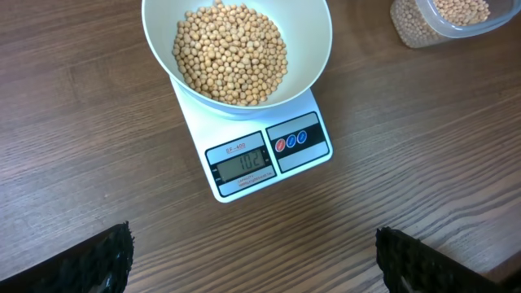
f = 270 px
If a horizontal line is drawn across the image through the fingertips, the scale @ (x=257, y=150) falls above it.
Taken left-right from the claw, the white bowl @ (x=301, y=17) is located 4 centimetres to the right.
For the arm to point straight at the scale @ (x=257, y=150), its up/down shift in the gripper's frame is 6 centimetres down.
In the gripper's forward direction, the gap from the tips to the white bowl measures 24 centimetres.
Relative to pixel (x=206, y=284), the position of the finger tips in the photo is higher.
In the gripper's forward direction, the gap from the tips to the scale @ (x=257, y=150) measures 20 centimetres.
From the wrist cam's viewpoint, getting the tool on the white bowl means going up.
